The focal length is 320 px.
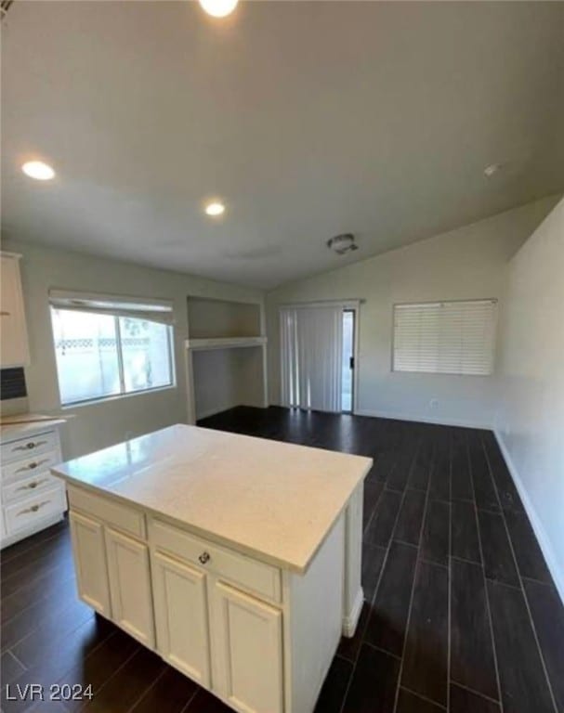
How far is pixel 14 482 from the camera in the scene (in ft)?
7.52

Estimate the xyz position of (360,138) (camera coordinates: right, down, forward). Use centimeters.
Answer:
(50, -140, 205)

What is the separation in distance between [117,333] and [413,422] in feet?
14.2

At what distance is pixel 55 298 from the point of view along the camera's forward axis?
2920mm

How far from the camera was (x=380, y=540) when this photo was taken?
7.64 ft

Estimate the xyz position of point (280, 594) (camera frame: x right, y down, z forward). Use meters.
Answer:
(-0.01, 0.75, 1.01)

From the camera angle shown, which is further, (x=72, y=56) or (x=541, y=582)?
(x=541, y=582)

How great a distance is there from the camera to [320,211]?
10.1 ft

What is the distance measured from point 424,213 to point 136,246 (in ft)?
10.4

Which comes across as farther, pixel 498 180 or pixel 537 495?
pixel 498 180

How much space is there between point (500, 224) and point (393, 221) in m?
1.71

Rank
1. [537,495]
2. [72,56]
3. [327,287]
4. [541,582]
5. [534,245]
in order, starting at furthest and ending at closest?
[327,287]
[534,245]
[537,495]
[541,582]
[72,56]

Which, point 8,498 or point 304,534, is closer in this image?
point 304,534

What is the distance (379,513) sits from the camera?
2.64 metres

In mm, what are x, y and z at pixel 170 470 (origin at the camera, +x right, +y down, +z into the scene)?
(-547, 558, 1570)

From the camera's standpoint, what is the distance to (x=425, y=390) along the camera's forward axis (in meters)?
4.94

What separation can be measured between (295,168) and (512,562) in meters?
3.05

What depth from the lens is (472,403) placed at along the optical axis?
4.64 m

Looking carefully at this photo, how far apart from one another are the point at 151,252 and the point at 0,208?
1.31 m

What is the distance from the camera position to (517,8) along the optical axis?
1343 mm

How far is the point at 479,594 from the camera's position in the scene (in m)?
1.85

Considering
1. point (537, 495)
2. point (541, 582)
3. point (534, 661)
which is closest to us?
point (534, 661)

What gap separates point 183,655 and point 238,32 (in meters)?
2.52
